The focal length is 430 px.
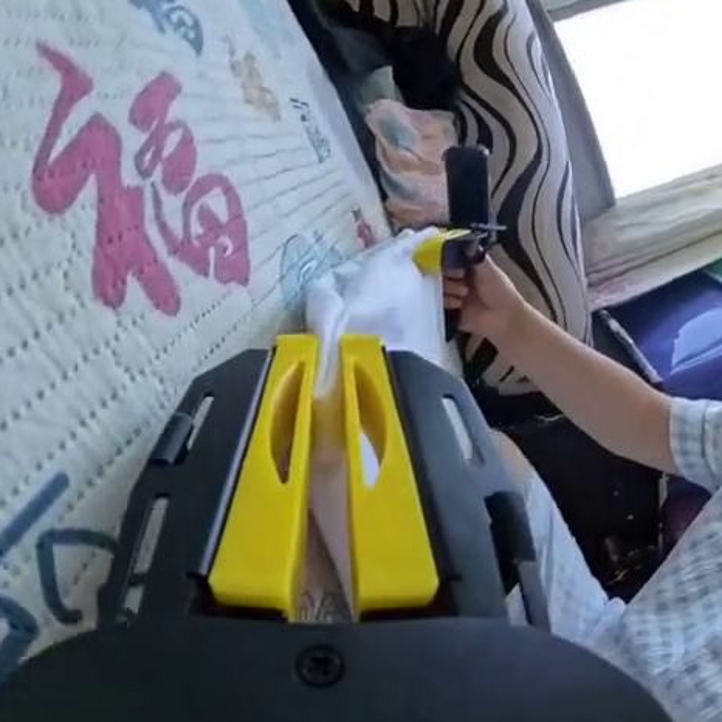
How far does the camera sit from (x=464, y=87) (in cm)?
70.7

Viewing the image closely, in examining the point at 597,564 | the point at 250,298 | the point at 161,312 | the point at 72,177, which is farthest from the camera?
the point at 597,564

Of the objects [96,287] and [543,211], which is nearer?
[96,287]

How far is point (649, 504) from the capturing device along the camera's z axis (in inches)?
34.07

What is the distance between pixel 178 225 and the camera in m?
0.162

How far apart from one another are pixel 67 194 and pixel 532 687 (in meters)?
0.165

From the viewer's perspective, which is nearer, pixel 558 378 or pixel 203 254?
pixel 203 254

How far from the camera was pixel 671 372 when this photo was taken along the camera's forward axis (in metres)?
0.826

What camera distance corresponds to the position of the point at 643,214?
43.20 inches

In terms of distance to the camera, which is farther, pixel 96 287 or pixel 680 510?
pixel 680 510

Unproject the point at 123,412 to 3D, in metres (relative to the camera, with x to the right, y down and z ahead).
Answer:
(-0.072, 0.017, 0.120)

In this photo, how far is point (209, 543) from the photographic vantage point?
68mm

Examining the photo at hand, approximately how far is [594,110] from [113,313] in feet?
5.295

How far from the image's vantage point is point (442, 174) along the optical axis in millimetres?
632

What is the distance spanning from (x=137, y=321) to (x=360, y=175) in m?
0.442

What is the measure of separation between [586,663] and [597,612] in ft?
2.014

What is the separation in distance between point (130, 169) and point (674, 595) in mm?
647

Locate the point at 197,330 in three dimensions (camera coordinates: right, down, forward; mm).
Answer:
(-63, -11, 160)

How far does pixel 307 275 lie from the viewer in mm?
271

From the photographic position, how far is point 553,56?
1.059 metres

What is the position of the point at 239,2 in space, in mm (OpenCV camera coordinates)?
(-105, -317, 294)

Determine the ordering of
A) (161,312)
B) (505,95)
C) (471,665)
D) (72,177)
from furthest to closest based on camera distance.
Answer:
(505,95), (161,312), (72,177), (471,665)

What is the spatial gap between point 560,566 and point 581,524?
1.555 ft
